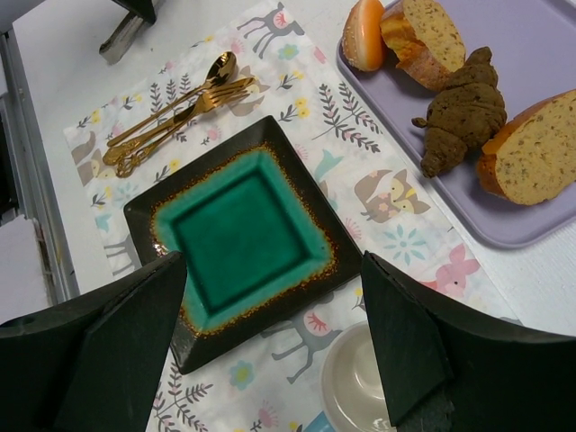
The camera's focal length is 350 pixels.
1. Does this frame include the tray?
Yes
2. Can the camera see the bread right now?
Yes
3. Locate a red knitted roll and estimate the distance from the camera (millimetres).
I can't find the red knitted roll in this picture.
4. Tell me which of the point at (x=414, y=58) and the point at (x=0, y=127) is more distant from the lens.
That's the point at (x=0, y=127).
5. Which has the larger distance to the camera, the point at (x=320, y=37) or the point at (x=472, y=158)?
That's the point at (x=320, y=37).
